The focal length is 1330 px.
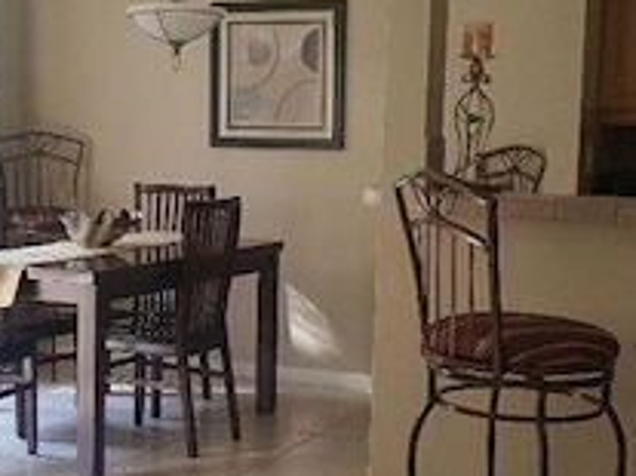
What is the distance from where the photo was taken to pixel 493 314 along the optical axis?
9.69 ft

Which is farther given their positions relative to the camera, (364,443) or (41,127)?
(41,127)

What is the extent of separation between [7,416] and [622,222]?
323cm

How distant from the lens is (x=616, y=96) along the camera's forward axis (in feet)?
18.7

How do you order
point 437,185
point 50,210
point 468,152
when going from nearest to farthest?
point 437,185, point 468,152, point 50,210

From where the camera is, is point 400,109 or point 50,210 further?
point 50,210

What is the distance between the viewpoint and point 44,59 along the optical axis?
23.0 feet

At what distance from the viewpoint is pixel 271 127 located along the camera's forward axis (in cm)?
654

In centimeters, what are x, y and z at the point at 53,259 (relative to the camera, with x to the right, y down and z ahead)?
(-99, 8, 492)

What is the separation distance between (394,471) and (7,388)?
2212mm

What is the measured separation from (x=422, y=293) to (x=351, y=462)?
2.01 m

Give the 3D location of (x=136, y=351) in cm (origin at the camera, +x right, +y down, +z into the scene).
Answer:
(-72, 45, 526)

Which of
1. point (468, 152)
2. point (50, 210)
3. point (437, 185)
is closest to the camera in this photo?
point (437, 185)

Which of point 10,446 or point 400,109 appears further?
point 10,446

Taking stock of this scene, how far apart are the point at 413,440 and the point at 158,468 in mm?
1826

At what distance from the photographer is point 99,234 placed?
5333 mm

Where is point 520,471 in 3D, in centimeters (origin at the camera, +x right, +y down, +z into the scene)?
(54, 62, 354)

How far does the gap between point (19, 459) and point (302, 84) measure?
2.41 meters

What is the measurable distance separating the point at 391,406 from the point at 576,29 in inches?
94.8

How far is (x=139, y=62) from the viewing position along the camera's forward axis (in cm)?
680

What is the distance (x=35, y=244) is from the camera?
5786mm

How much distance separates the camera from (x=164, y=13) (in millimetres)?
5371

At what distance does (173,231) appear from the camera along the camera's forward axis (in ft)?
19.7
